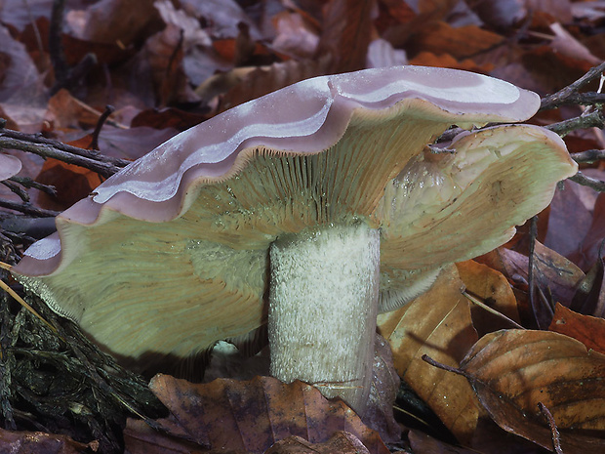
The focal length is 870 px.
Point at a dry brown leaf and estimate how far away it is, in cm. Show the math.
Location: (438, 342)
Endpoints: (424, 293), (460, 439)
Apparent span = √((460 − 424)² + (439 − 293)²) = 150 px
Actual span ≈ 3.7 cm
Distance = focal length × actual span / apparent span = 870 × 3.7 / 150 = 21.5 cm
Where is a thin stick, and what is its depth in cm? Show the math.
Location: (531, 268)
Endpoints: (533, 217), (539, 328)
Apparent span = √((539 − 533)² + (328 − 217)²) = 111 px
Actual span ≈ 2.9 cm
Distance = focal length × actual span / apparent span = 870 × 2.9 / 111 = 22.7 cm
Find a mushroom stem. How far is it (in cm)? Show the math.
Location: (325, 309)
Endpoints: (325, 228), (327, 396)
Apparent span = √((327 − 325)² + (396 − 228)²) = 168 px
Actual span ≈ 3.8 cm
Distance = focal length × actual span / apparent span = 870 × 3.8 / 168 = 19.7 cm
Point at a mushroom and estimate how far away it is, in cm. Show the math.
Location: (298, 219)
Endpoints: (48, 301), (555, 137)
Apparent span = √((555 − 48)² + (301 − 137)²) = 533 px
Actual span ≈ 11.3 cm
Distance = focal length × actual span / apparent span = 870 × 11.3 / 533 = 18.4 cm
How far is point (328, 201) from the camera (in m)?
0.18
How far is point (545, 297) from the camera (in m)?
0.23
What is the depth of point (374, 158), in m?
0.17
